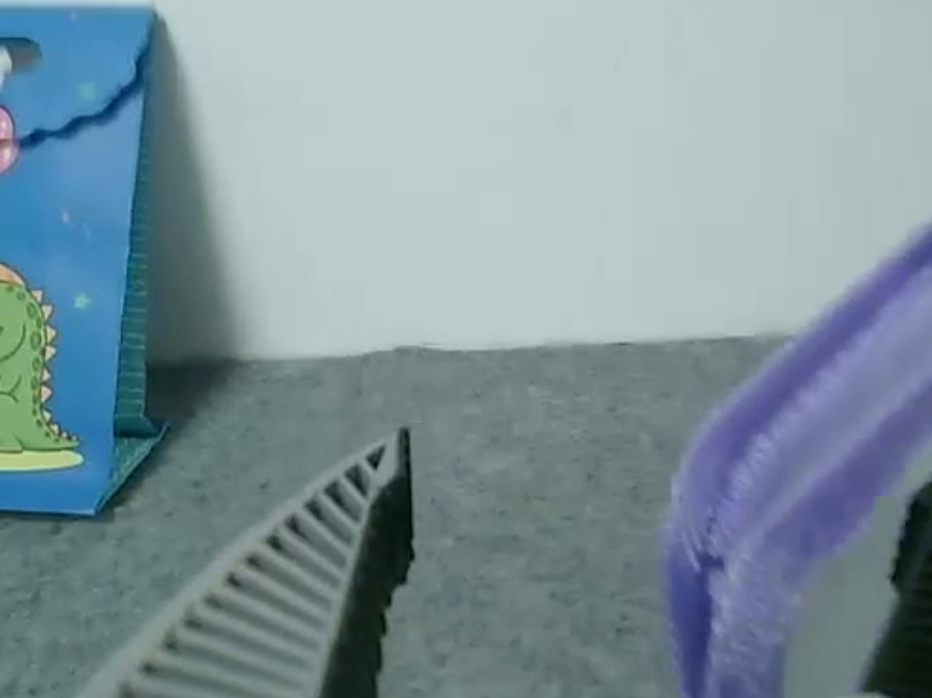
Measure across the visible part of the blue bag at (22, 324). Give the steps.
Physical span ≈ 24.7 cm
Opposite edges: (22, 8), (22, 510)
Apparent span = 510 - 8 = 502 px
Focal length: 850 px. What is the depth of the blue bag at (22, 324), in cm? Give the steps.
Distance = focal length · physical span / apparent span = 850 · 24.7 / 502 = 41.8 cm
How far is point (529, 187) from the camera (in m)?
0.479
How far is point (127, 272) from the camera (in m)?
0.419
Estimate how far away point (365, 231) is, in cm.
49.2
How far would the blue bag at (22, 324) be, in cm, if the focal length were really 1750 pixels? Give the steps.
Distance = focal length · physical span / apparent span = 1750 · 24.7 / 502 = 86.1 cm
